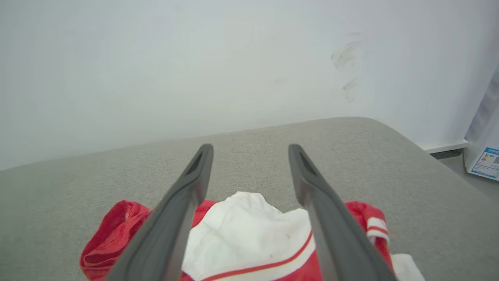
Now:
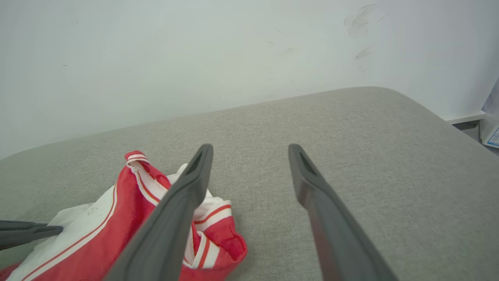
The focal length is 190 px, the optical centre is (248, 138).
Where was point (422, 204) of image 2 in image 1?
[404, 240]
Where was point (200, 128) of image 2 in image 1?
[191, 154]
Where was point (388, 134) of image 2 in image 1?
[372, 166]
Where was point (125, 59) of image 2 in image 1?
[121, 82]
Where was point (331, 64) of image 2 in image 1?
[319, 93]
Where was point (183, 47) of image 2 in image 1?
[178, 73]
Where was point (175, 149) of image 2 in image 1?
[164, 175]
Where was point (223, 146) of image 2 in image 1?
[213, 174]
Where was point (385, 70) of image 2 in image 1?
[370, 101]
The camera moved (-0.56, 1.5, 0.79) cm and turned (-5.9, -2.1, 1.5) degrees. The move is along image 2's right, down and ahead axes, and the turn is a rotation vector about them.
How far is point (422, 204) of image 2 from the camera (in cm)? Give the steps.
In image 1: (404, 240)
Lens distortion: too large to triangulate
Depth by eye ≈ 19.5 cm
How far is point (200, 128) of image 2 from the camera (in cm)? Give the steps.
In image 1: (191, 154)
Lens distortion: small
Corrected for the turn = (191, 154) rotated by (5.9, 2.1, -1.5) degrees = (199, 136)
Disparity in y = 136 - 128 = 8 px, too small to triangulate
Depth by eye ≈ 38.1 cm
